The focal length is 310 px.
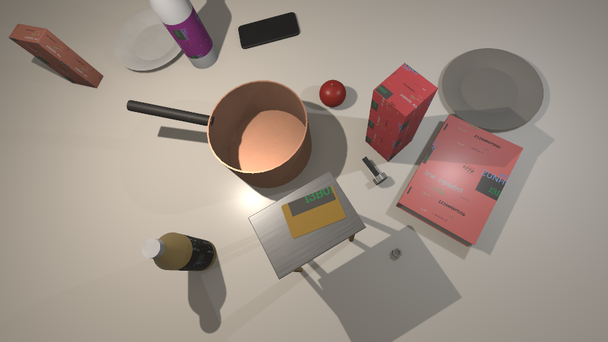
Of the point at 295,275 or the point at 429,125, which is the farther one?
the point at 429,125

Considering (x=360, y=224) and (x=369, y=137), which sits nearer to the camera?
(x=360, y=224)

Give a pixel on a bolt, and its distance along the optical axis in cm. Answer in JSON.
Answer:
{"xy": [374, 172], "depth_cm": 64.1}

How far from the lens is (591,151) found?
24.37 inches

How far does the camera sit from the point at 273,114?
0.73 meters

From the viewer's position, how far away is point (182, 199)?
0.69m

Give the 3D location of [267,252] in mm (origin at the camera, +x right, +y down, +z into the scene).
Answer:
(-54, 120, 457)

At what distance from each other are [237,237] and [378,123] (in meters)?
0.37

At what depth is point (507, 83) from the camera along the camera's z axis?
68.3 centimetres

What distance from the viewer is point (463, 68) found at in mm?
701

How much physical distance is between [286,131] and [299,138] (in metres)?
0.04

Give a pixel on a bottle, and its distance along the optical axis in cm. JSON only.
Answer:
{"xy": [180, 252], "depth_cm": 51.3}

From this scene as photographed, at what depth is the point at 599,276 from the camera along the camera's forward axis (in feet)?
1.80

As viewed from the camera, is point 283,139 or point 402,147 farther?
point 283,139

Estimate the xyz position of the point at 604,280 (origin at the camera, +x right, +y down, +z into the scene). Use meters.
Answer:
(0.531, 0.194, 0.546)

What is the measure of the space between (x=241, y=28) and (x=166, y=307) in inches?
27.29

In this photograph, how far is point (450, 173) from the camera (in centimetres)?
60.5

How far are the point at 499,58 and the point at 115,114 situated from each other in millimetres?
937

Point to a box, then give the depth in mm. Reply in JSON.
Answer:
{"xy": [397, 110], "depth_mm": 479}

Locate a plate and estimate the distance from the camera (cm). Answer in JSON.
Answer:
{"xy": [492, 89], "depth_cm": 68.3}

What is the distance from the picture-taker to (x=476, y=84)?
691 millimetres
